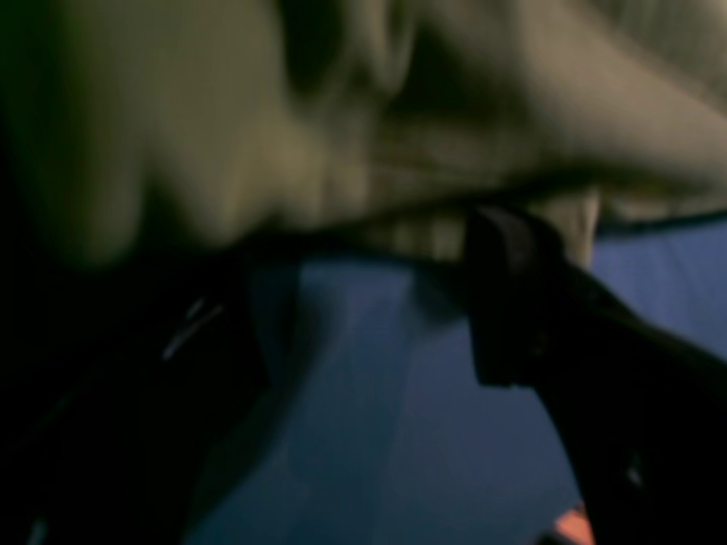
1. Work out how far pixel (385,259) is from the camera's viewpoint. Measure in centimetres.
Pixel (385,259) appears at a camera distance of 12.2 cm.
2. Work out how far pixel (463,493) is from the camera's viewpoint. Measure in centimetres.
Pixel (463,493) appears at a camera distance of 14.5 cm.
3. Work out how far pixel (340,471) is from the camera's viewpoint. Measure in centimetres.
Pixel (340,471) appears at a camera distance of 12.3 cm.
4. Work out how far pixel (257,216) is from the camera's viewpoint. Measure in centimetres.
Pixel (257,216) appears at a camera distance of 10.0 cm.
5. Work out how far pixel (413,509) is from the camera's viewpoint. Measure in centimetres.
Pixel (413,509) appears at a camera distance of 13.5 cm.
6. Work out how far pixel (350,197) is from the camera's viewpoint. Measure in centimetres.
Pixel (350,197) appears at a camera distance of 11.0 cm.
